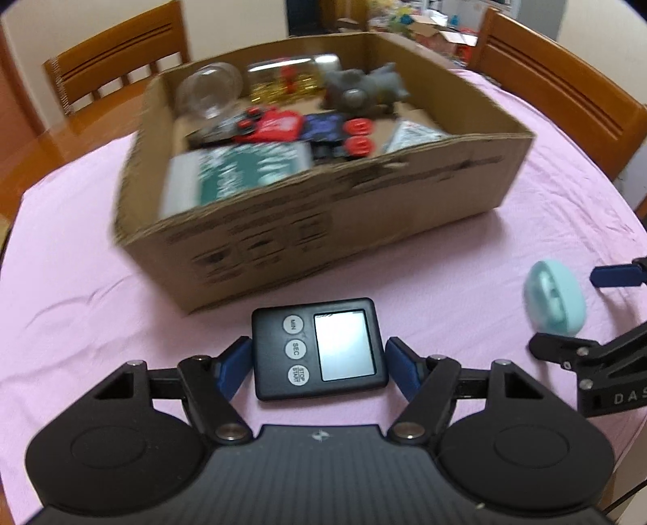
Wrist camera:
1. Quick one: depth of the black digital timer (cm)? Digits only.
14.5
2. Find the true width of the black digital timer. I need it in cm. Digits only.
6.4
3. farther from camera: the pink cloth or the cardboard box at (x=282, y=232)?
pink cloth
